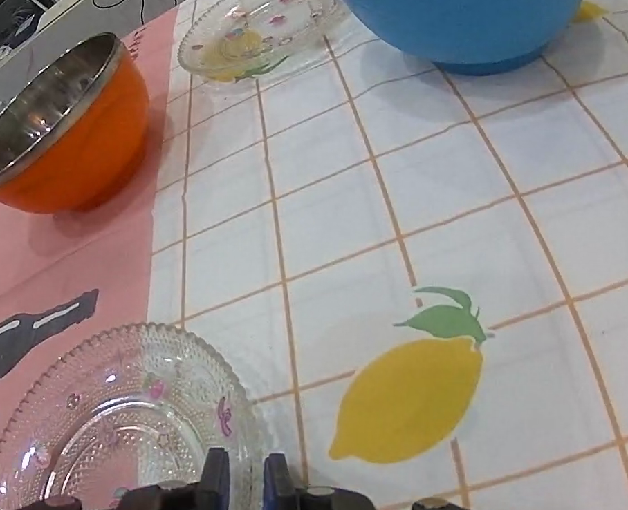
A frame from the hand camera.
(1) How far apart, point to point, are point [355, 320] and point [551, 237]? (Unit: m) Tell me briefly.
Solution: Looks like 0.075 m.
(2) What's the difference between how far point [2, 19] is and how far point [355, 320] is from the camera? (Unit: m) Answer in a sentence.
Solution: The gap is 1.197 m.
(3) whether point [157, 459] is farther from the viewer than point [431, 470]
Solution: yes
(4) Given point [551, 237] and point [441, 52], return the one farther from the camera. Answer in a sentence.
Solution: I'd go with point [441, 52].
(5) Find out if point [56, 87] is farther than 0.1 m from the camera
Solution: yes
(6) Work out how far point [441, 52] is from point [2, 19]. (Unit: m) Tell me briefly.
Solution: Roughly 1.739 m in a straight line.
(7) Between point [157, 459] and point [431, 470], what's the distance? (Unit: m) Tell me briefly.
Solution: Somewhere around 0.092 m.
